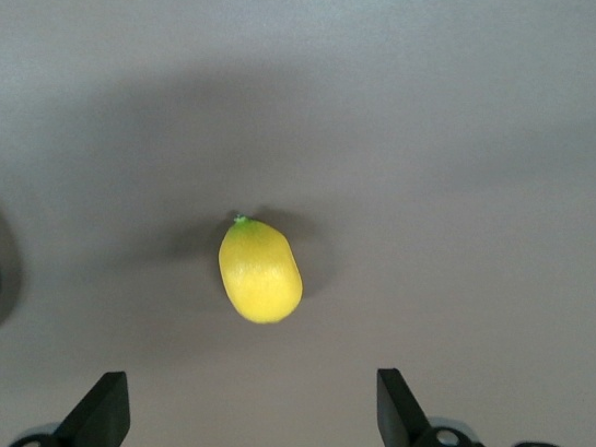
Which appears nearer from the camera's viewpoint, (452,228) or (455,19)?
(455,19)

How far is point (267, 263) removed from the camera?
314 mm

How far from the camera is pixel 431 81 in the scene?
0.318 metres

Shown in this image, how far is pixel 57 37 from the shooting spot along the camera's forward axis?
0.977 ft

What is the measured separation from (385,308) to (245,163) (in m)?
0.186

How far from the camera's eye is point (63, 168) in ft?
1.102

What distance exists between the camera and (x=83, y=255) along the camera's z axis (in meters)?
0.366

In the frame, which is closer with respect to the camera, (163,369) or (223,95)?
(223,95)

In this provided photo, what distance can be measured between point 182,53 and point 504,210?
0.288 meters

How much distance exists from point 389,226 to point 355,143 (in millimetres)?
79

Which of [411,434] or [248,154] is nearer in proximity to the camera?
[411,434]

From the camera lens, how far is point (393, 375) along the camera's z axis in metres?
0.143

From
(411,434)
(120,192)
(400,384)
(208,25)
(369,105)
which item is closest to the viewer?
(411,434)

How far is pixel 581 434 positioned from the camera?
18.36 inches

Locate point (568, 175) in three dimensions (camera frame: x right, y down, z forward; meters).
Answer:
(0.220, -0.039, 0.350)

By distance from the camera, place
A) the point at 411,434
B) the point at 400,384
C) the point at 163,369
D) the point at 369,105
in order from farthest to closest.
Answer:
the point at 163,369 > the point at 369,105 > the point at 400,384 > the point at 411,434

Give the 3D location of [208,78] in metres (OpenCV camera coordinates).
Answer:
(-0.067, -0.109, 0.312)

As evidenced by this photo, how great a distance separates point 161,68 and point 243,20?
7.0cm

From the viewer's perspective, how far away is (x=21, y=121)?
1.050 feet

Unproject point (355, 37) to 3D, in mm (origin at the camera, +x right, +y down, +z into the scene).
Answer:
(42, -134, 305)

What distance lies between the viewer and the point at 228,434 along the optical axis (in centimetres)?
45.5

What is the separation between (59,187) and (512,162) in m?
0.370
